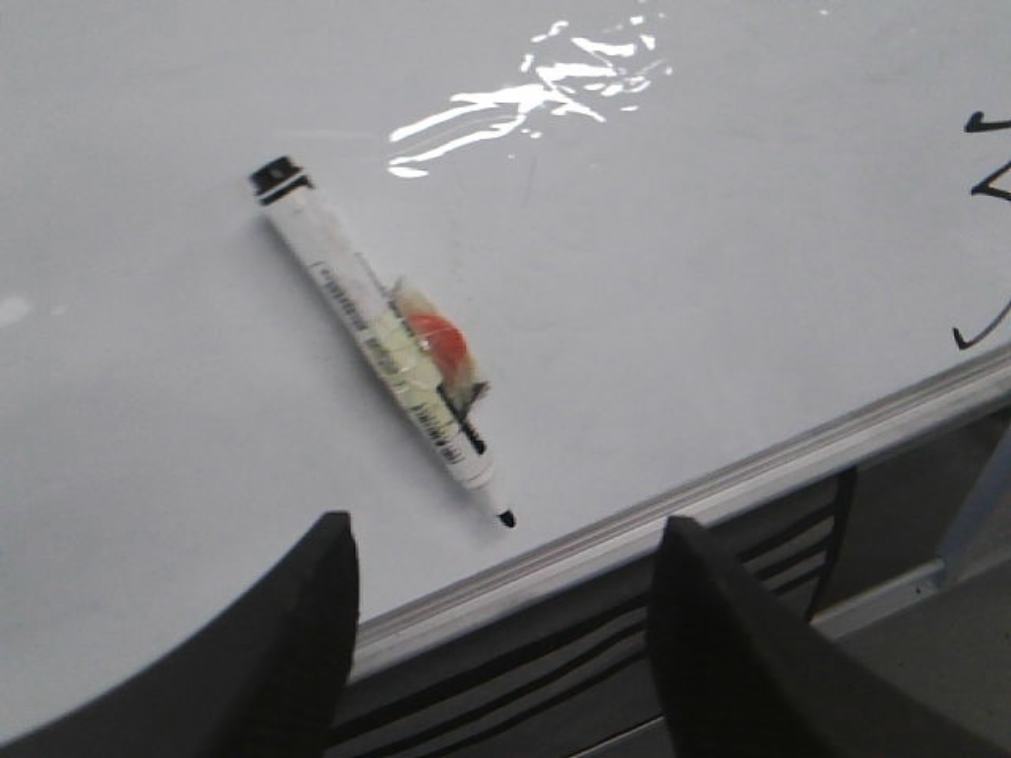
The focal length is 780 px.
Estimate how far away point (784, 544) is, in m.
0.437
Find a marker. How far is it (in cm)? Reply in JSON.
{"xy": [310, 228], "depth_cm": 21.5}
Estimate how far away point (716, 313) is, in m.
0.276
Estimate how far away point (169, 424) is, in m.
0.247
